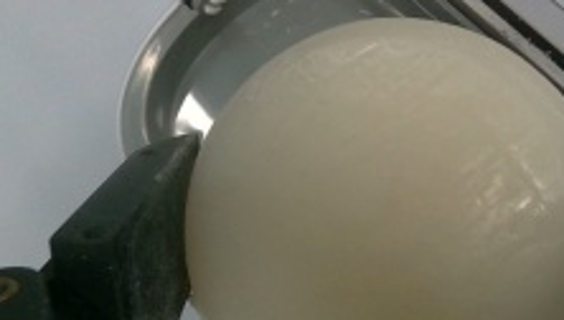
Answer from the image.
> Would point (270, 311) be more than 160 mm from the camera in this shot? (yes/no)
no
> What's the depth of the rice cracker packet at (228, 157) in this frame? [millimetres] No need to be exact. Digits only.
no rice cracker packet in view
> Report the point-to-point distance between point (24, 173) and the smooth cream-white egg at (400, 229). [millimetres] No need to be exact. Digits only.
158
